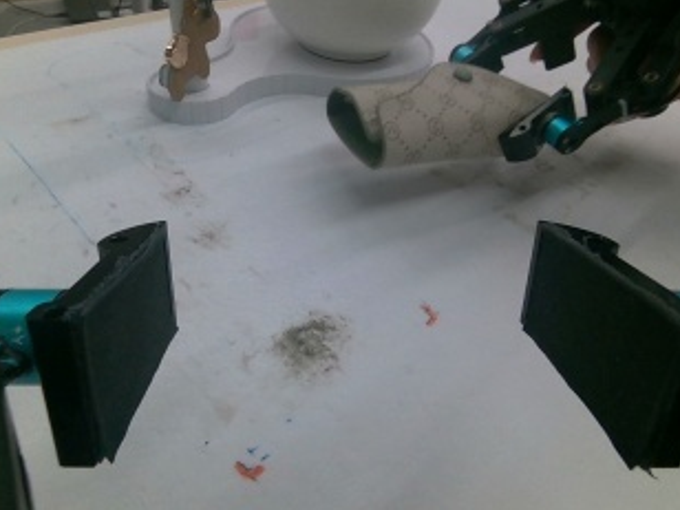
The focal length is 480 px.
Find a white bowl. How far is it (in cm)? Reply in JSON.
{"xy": [349, 18], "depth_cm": 32.3}
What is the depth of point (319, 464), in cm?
15.7
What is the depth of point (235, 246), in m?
0.23
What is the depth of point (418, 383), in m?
0.18
